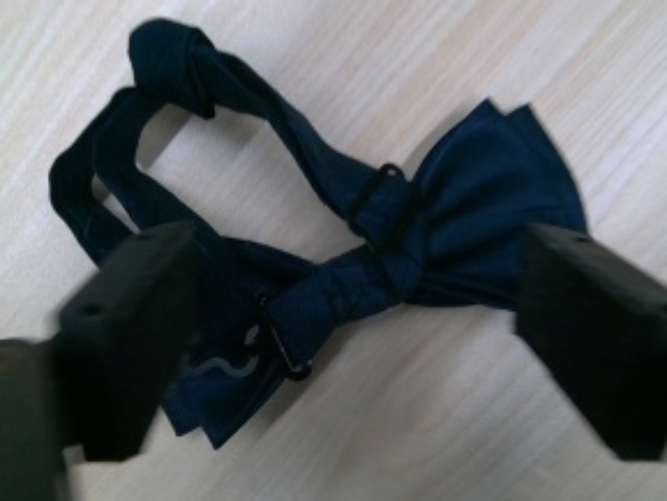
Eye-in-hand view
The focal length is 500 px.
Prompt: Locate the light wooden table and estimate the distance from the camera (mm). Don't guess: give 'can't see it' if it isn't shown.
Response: <642, 84>, 131 millimetres

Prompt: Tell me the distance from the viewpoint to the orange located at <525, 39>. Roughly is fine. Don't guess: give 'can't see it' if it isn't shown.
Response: can't see it

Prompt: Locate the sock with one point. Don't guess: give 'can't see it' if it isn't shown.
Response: can't see it

